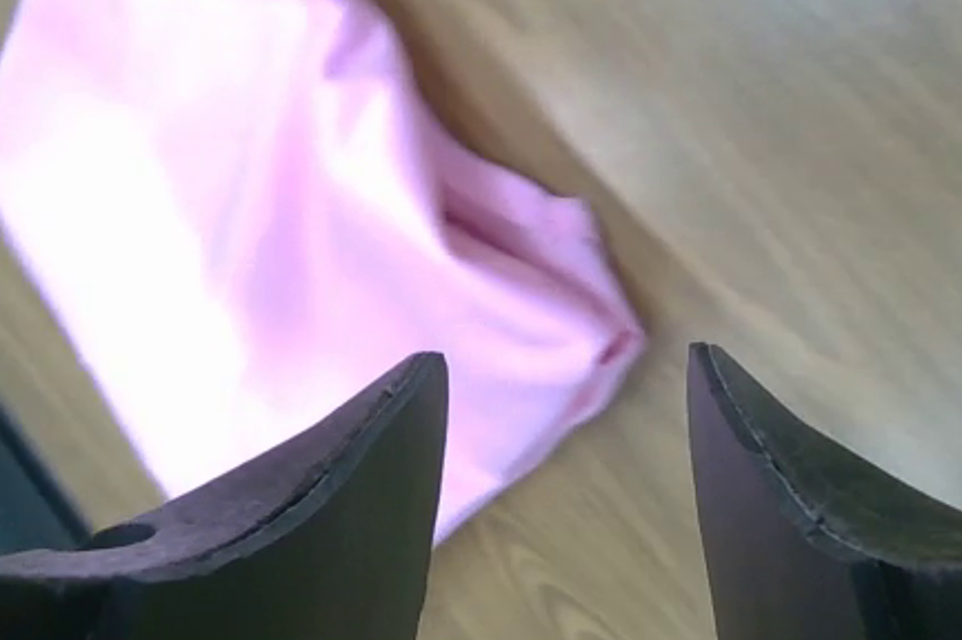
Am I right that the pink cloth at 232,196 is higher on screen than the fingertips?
Yes.
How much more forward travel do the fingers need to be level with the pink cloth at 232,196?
121 millimeters.
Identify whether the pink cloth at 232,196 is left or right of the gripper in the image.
Left.
